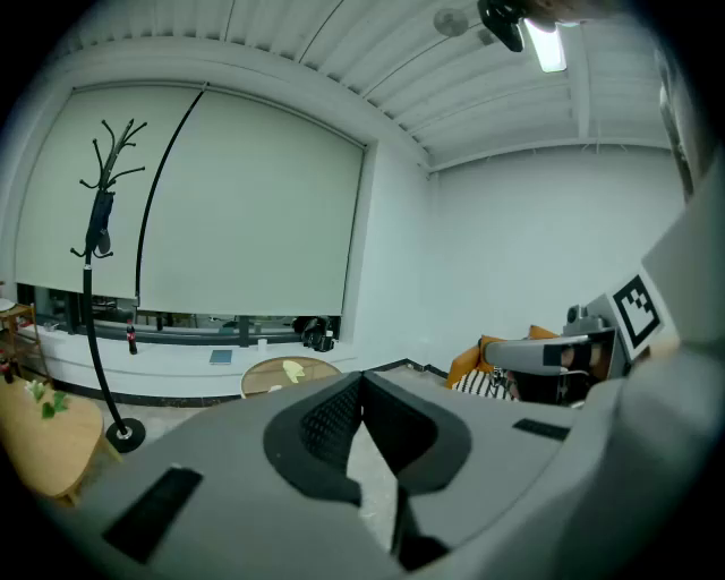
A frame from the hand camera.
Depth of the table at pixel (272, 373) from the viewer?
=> Looks like 986 millimeters.
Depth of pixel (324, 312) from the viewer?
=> Looks like 1598 millimeters.
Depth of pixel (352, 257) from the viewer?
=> Looks like 1667 millimeters.
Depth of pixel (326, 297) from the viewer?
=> Looks like 1595 millimeters.
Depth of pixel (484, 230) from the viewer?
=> Looks like 1637 millimeters.
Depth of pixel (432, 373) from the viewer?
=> Looks like 1982 millimeters.
